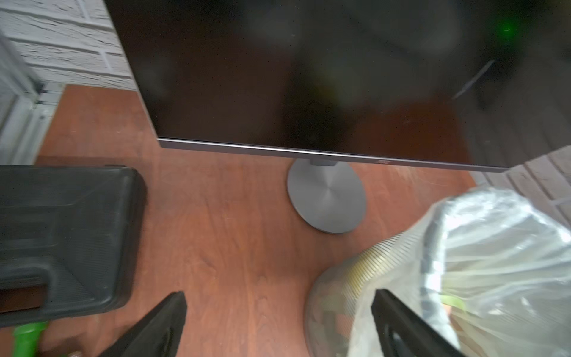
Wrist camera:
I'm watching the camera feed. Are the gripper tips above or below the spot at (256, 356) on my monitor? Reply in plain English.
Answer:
The gripper tips appear above the spot at (256, 356) in the image.
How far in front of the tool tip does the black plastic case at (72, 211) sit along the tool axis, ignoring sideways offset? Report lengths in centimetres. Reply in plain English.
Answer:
Counting only the direction the gripper points, the black plastic case at (72, 211) is ahead of the jaw tips by 15.3 centimetres.
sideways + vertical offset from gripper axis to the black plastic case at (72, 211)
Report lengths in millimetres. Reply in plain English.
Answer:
The alignment correction needed for the black plastic case at (72, 211) in the gripper frame is 272 millimetres left and 62 millimetres down.
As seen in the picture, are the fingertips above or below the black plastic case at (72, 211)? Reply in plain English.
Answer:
In the picture, the fingertips are below the black plastic case at (72, 211).
